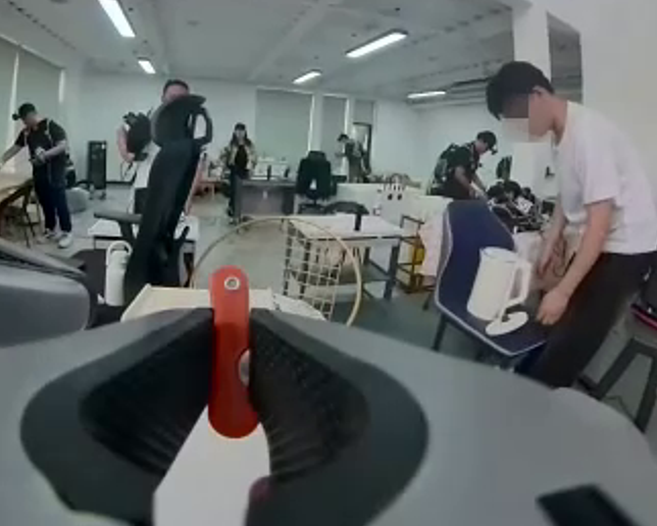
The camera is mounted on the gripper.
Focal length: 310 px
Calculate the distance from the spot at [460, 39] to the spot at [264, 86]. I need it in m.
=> 3.05
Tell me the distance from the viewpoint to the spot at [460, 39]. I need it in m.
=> 3.37
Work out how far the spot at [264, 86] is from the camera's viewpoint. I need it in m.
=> 4.40
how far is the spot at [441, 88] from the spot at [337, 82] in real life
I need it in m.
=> 1.97
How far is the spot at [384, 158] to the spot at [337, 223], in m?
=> 3.73
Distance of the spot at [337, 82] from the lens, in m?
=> 4.67
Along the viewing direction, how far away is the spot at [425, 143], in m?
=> 5.80
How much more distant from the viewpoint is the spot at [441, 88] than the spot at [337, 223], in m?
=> 2.86
